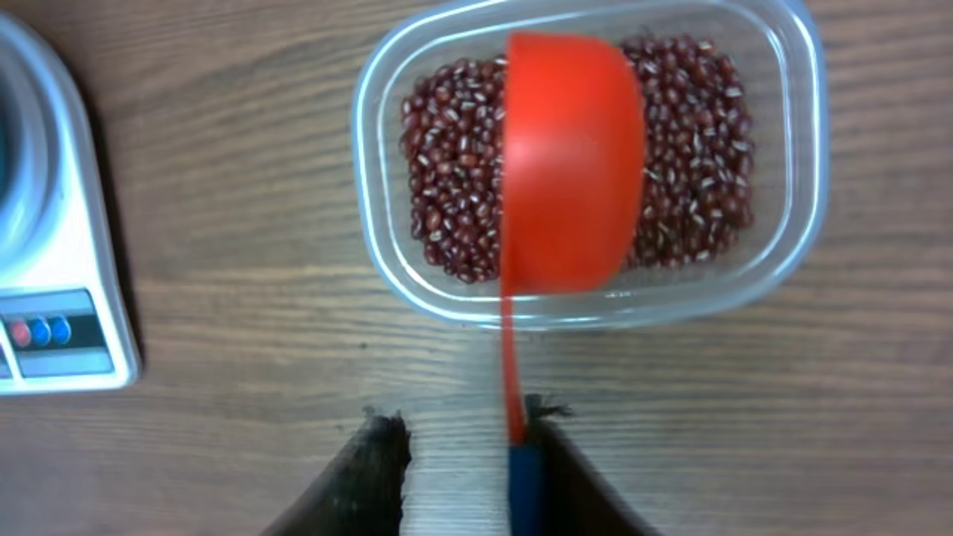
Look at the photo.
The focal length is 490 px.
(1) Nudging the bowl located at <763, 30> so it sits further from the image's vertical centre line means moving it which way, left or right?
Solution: Right
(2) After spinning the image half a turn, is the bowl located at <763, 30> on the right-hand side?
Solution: No
